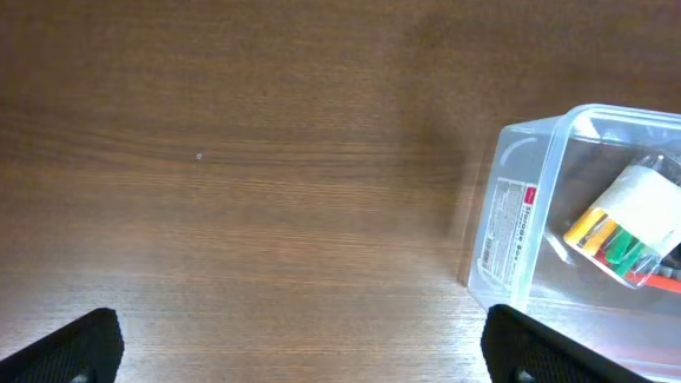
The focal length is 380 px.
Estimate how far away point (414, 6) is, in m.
0.332
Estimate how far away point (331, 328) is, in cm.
36.9
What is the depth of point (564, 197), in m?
0.355
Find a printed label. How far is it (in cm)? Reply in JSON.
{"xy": [501, 255], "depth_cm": 30.1}
